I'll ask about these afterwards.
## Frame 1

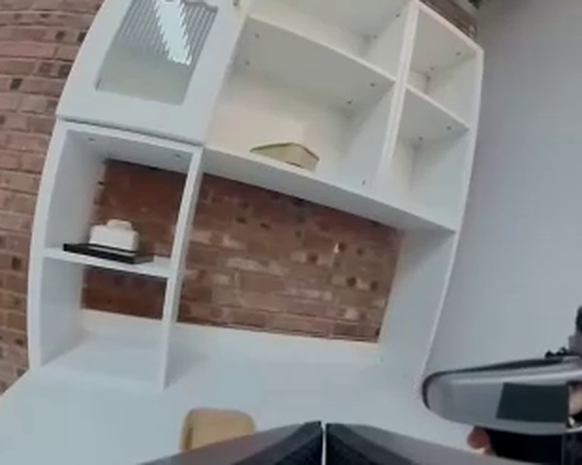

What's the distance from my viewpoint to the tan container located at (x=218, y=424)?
The distance from the camera to the tan container located at (x=218, y=424) is 429 millimetres.

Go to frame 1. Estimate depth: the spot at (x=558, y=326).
The distance between the camera and the spot at (x=558, y=326) comes out to 627 millimetres.

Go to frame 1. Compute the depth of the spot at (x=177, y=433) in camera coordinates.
Seen from the camera, the spot at (x=177, y=433) lies at a depth of 407 millimetres.

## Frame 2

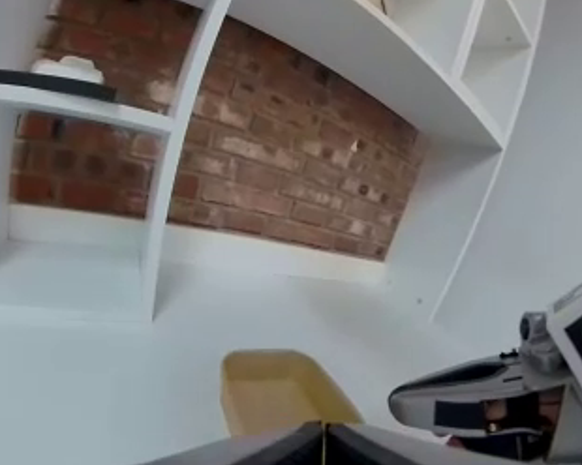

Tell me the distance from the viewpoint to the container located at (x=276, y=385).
Judging by eye, the container located at (x=276, y=385) is 301 millimetres from the camera.

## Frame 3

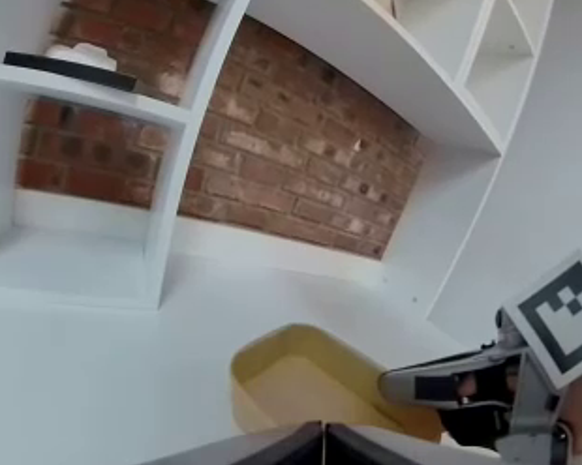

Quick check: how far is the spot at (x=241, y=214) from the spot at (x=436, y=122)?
Taking depth into account, the spot at (x=241, y=214) and the spot at (x=436, y=122) are 570 millimetres apart.

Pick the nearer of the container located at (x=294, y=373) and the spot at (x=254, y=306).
Between the container located at (x=294, y=373) and the spot at (x=254, y=306), the one more in the foreground is the container located at (x=294, y=373).

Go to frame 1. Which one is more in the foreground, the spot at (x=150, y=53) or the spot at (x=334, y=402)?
Weighing the spot at (x=150, y=53) against the spot at (x=334, y=402) for camera distance, the nearer is the spot at (x=150, y=53).

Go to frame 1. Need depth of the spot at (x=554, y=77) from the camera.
Measured from the camera, the spot at (x=554, y=77) is 816 millimetres away.

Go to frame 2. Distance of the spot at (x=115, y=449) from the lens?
Judging by eye, the spot at (x=115, y=449) is 178 millimetres from the camera.

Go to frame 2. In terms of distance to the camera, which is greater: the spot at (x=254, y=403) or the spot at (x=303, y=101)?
Comparing the spot at (x=254, y=403) with the spot at (x=303, y=101), the object at greater depth is the spot at (x=303, y=101).

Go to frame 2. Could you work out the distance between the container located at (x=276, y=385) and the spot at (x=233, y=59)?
From the container located at (x=276, y=385) to the spot at (x=233, y=59) it is 658 millimetres.

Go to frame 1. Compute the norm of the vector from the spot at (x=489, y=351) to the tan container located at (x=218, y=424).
Taking depth into account, the spot at (x=489, y=351) and the tan container located at (x=218, y=424) are 955 millimetres apart.

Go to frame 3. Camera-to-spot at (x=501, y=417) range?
The spot at (x=501, y=417) sits 149 millimetres from the camera.

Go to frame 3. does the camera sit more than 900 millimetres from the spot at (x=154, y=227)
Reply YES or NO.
NO

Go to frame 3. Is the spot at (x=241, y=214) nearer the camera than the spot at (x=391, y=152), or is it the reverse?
Of the spot at (x=241, y=214) and the spot at (x=391, y=152), the lower depth value goes to the spot at (x=241, y=214).

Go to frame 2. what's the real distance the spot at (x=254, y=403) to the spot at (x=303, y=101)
distance from the spot at (x=254, y=403) to the spot at (x=303, y=101) is roughly 688 millimetres

